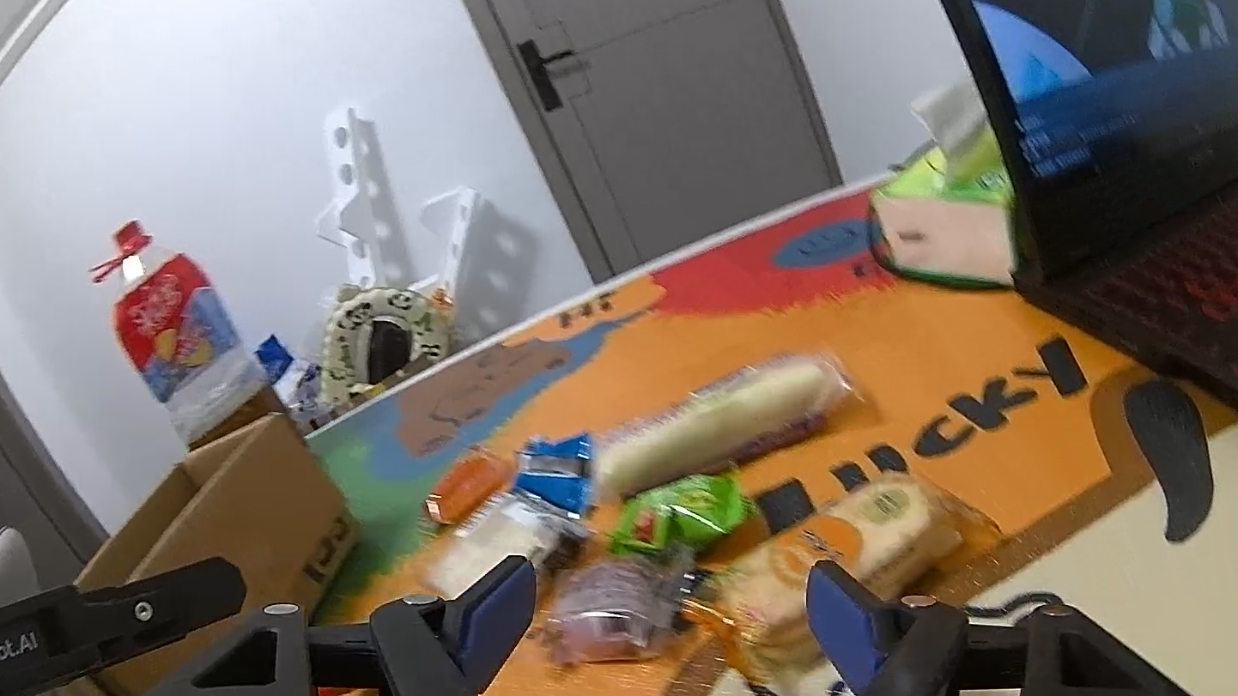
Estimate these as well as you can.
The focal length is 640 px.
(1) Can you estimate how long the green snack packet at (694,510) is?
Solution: 5.9 cm.
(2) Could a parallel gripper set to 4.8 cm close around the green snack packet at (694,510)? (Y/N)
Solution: Y.
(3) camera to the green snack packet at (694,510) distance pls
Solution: 25.0 cm.
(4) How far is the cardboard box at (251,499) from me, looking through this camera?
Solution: 30.2 cm.
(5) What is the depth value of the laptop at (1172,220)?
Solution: 28.5 cm.
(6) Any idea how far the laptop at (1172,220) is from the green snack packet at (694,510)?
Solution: 33.3 cm.
